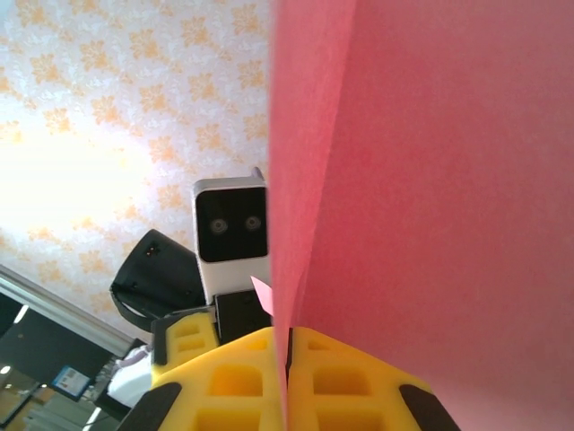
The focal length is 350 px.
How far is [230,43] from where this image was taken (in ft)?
1.90

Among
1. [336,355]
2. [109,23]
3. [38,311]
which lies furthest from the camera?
[38,311]

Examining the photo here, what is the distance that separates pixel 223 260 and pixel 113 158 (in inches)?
23.63

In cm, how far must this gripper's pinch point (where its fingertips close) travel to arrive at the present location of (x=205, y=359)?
2.8

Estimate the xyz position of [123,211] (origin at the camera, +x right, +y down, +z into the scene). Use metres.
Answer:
(-0.347, -0.002, 0.725)

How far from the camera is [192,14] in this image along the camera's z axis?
0.56 meters

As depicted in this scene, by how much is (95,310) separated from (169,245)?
0.70 m

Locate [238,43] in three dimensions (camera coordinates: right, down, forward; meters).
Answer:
(-0.087, -0.280, 0.579)

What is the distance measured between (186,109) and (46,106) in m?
0.28

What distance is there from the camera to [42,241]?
764 mm

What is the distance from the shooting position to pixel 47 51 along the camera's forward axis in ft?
2.02

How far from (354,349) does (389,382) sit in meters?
0.01

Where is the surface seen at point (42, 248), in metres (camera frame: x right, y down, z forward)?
(-0.550, 0.079, 0.769)

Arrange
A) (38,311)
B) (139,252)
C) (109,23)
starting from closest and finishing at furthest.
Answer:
1. (139,252)
2. (109,23)
3. (38,311)

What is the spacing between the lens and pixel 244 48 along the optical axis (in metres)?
0.58

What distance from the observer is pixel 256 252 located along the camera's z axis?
0.643 feet

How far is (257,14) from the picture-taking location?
0.56m

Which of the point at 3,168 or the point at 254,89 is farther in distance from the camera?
the point at 3,168

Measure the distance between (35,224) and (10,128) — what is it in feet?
0.67

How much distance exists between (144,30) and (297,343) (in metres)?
0.66

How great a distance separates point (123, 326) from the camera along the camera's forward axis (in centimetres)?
83.9

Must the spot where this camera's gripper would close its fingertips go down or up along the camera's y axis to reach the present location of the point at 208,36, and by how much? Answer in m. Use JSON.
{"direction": "up", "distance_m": 0.328}

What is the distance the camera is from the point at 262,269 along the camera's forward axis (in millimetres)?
199

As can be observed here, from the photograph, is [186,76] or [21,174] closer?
[186,76]

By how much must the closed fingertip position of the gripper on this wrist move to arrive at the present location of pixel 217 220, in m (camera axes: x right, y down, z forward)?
(-0.039, -0.031, 0.092)

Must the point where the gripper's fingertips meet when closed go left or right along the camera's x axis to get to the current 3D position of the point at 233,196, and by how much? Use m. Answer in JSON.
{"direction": "left", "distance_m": 0.030}
